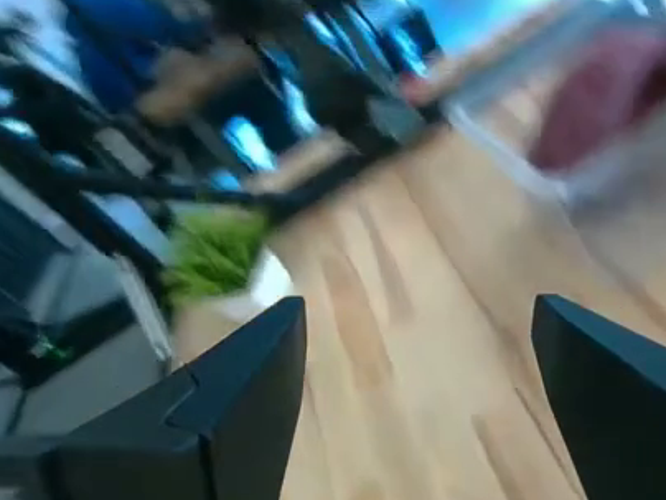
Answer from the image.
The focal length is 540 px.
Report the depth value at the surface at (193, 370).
74mm

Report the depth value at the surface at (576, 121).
409mm

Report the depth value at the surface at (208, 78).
1644mm

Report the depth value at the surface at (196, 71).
1675mm

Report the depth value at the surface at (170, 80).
1743mm

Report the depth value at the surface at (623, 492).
74mm

